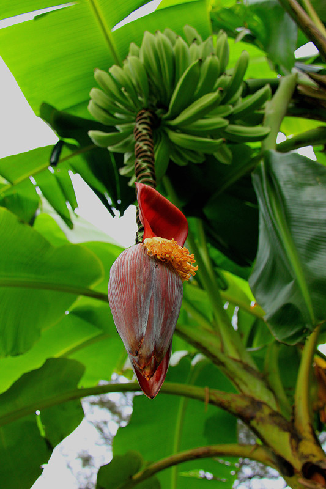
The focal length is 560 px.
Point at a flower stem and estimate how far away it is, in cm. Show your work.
Position in the image: (143, 158)
Endpoints: (140, 242), (145, 109)
Apparent span = √((145 - 140)² + (242 - 109)²) = 133 px
True span ≈ 22.2 cm
Distance = focal length × true span / apparent span = 560 × 22.2 / 133 = 93.5 cm
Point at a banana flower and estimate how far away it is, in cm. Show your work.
Position in the image: (150, 288)
Endpoints: (143, 390), (159, 194)
Apparent span = √((159 - 143)² + (390 - 194)²) = 197 px
True span ≈ 27.2 cm
Distance = focal length × true span / apparent span = 560 × 27.2 / 197 = 77.3 cm
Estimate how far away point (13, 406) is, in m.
1.20
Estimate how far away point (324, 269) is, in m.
0.94
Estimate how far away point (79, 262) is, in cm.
130.7
